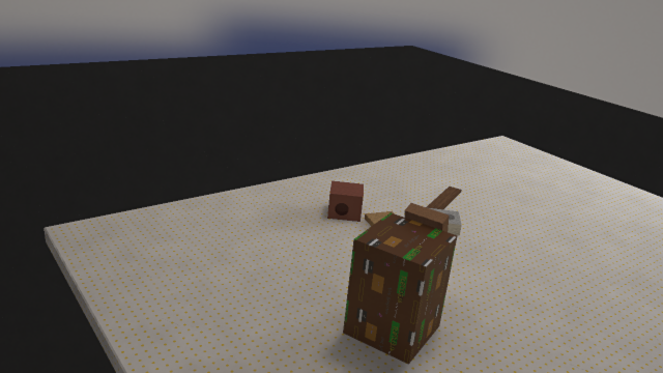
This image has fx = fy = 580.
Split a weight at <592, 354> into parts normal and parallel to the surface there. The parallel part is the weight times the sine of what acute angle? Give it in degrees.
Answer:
About 0 degrees.
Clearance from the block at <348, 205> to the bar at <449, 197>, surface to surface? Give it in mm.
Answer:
About 130 millimeters.
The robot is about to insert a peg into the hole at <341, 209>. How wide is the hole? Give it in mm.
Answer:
About 26 millimeters.
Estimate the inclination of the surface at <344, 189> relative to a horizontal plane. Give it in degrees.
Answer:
About 0 degrees.
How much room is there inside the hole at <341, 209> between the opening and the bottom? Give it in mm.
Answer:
About 14 millimeters.
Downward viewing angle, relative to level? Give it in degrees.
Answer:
About 24 degrees.
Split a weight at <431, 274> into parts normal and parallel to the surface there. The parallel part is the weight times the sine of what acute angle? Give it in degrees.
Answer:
About 90 degrees.
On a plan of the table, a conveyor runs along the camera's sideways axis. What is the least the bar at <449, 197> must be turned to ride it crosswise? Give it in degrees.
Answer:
About 28 degrees.
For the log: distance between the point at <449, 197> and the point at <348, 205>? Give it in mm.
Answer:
About 251 millimeters.
